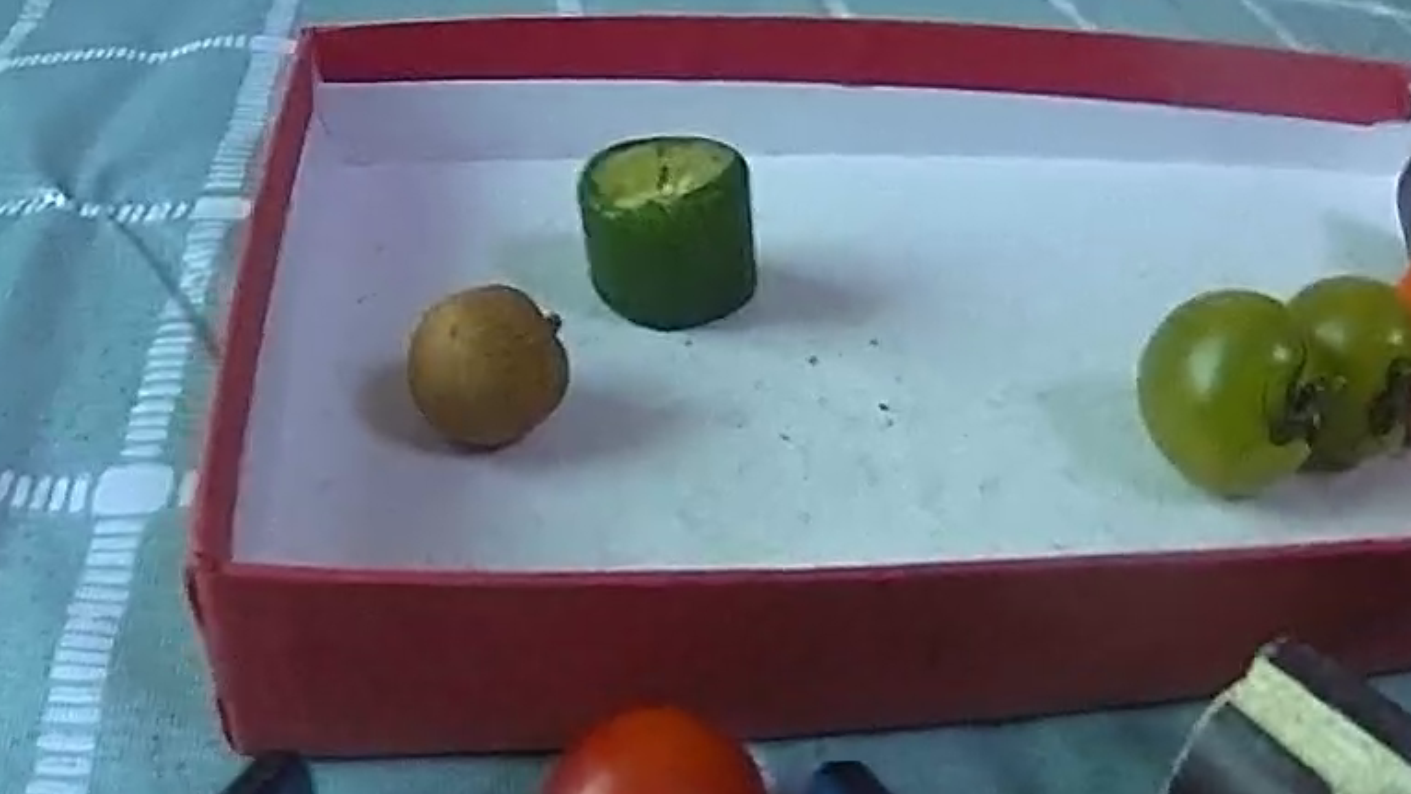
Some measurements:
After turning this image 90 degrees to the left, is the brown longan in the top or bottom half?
bottom
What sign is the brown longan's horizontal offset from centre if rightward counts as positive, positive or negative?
negative
